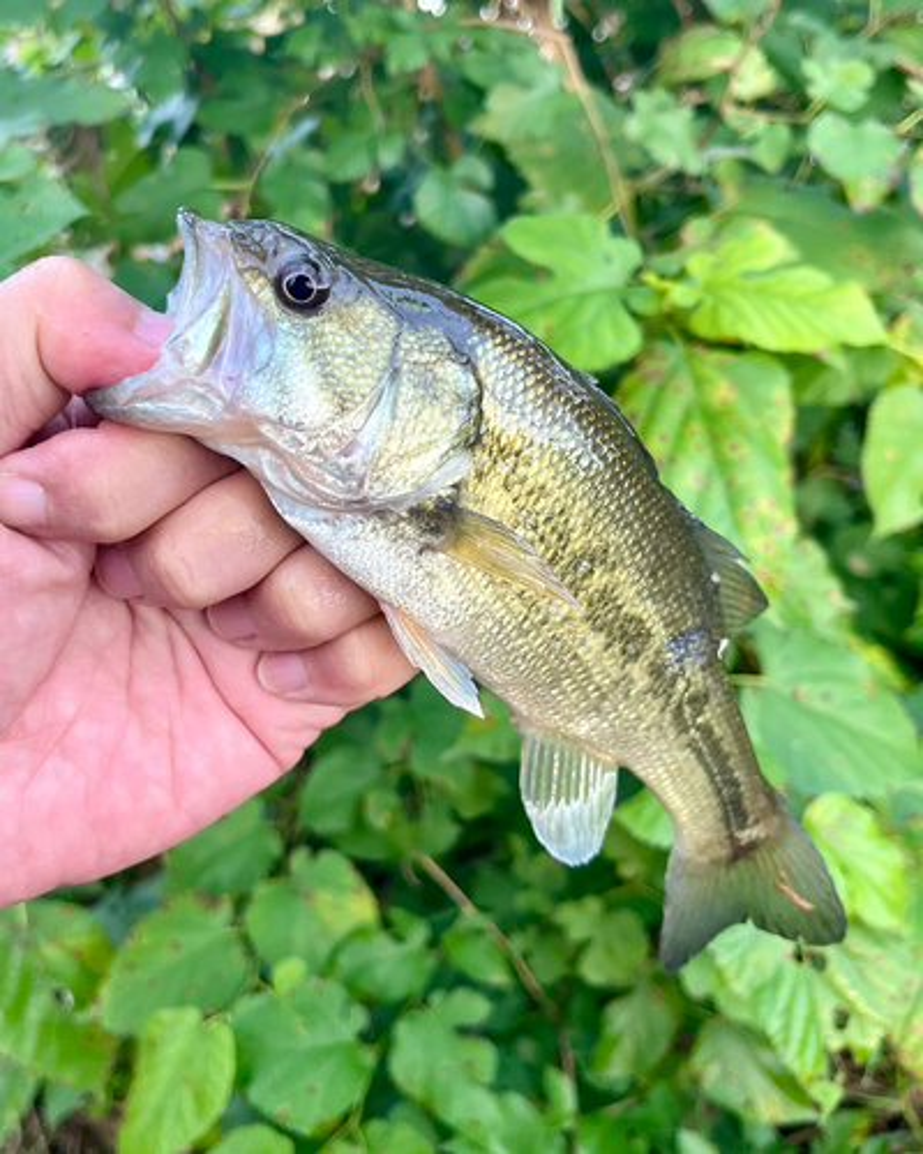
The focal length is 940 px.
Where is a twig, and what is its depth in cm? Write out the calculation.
Pixel: (513, 961)
Opposite edges: (425, 855), (575, 1099)
Span in the image = sqrt((575 - 425)^2 + (1099 - 855)^2) = 286 px
Actual span: about 10.2 cm
Depth = focal length * actual span / span in the image = 940 * 10.2 / 286 = 33.5 cm
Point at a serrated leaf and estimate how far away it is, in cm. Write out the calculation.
Pixel: (721, 441)
Opposite edges: (665, 342), (781, 578)
Span in the image = sqrt((781 - 665)^2 + (578 - 342)^2) = 263 px
Actual span: about 7.4 cm
Depth = focal length * actual span / span in the image = 940 * 7.4 / 263 = 26.4 cm
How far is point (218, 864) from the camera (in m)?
0.30
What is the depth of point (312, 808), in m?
0.32
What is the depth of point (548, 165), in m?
0.31
